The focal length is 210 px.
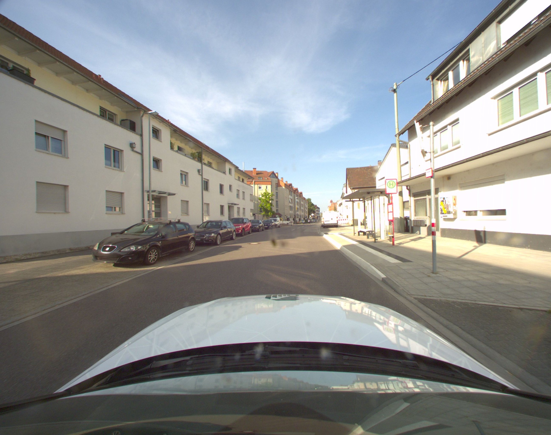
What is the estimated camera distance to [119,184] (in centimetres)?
1314

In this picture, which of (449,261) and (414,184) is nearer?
(449,261)

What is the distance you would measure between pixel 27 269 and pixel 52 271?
3.84 feet

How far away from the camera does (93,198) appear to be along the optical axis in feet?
37.9

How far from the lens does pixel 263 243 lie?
12072 mm

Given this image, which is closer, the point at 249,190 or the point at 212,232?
the point at 212,232

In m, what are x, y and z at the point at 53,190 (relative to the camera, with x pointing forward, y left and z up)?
(9.97, 10.90, 1.22)

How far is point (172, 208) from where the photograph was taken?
1780 centimetres

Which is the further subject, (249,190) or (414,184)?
(249,190)

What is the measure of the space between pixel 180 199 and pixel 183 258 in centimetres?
1203

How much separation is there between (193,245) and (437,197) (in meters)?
12.5

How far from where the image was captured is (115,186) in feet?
42.2

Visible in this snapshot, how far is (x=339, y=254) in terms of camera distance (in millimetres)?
8136

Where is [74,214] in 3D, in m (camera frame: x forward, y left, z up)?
(10.66, 10.62, 0.08)

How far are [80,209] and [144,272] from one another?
8.34 meters

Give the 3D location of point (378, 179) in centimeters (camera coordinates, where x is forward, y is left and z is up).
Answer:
(2103, -1010, 368)

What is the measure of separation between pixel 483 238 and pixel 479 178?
7.86ft

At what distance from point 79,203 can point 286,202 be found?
59488 mm

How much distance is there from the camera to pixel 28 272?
19.1 ft

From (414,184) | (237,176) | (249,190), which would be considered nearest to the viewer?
(414,184)

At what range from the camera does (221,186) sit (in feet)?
89.3

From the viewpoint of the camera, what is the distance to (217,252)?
9.37 metres

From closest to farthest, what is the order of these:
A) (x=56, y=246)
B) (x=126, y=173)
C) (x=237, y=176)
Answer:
(x=56, y=246) < (x=126, y=173) < (x=237, y=176)
